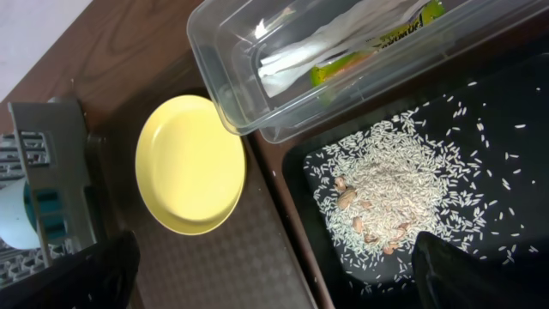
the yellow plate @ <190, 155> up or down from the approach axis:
Down.
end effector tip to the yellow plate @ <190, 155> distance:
0.314 metres.
